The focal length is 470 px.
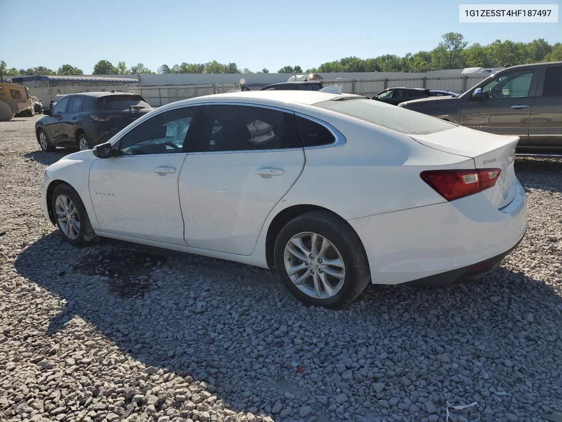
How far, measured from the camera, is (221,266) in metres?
4.70

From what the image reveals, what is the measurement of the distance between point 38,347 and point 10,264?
1.95 meters

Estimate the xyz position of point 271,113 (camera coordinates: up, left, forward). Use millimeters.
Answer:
(803, 78, 3865)

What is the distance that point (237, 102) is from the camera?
4.10m

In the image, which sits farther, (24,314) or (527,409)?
(24,314)

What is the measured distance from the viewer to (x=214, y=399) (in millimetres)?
2762

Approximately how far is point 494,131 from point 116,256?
24.0 ft

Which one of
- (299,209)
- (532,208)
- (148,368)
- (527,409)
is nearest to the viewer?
(527,409)

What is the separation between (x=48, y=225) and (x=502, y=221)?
5544mm

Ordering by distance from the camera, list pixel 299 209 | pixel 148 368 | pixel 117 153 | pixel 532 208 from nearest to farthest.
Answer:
1. pixel 148 368
2. pixel 299 209
3. pixel 117 153
4. pixel 532 208

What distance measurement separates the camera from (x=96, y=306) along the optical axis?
3957mm

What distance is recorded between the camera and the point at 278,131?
12.4 ft

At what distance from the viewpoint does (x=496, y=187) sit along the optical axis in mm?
3285

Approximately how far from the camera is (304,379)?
115 inches

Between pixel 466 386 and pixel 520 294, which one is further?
pixel 520 294

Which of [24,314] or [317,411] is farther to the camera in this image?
[24,314]

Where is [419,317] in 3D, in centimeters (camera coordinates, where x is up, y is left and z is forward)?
(-81, -105, 357)

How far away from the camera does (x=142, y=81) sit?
68.1 meters

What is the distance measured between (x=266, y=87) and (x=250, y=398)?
19654mm

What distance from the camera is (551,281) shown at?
4031mm

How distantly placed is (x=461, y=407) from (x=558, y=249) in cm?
288

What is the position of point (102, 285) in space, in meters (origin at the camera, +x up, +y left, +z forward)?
(-0.70, 1.67, 4.38)

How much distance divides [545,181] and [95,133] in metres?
10.1
